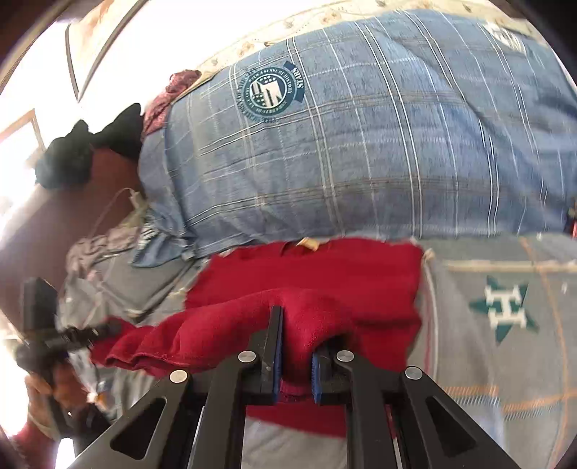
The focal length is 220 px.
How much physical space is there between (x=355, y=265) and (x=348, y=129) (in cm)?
24.1

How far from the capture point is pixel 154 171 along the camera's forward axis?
54.2 cm

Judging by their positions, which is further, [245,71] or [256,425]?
[245,71]

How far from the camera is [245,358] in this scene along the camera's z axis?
75 millimetres

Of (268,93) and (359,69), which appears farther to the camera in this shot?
(268,93)

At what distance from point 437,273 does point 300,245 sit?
0.26 meters

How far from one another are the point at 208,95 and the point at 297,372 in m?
0.59

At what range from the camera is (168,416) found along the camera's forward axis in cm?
4.4

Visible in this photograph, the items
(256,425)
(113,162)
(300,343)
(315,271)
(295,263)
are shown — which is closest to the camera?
(300,343)

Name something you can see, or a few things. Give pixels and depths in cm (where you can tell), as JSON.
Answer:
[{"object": "grey bed sheet", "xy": [487, 361]}, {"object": "blue checked blanket", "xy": [361, 144], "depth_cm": 33.9}, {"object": "round green badge", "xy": [269, 90], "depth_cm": 35.9}, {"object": "green star", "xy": [505, 307]}]

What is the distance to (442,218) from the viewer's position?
12.60 inches

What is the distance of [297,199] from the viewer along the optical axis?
420mm

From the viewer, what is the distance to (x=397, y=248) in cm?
29.7

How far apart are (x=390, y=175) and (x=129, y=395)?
589 mm

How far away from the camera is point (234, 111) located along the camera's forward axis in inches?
15.93

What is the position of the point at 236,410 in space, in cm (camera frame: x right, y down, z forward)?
(-1.5, 4.5, 5.1)

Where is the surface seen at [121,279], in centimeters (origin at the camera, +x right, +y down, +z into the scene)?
(-43.4, 6.6, 45.1)

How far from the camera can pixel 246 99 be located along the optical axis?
0.38 meters
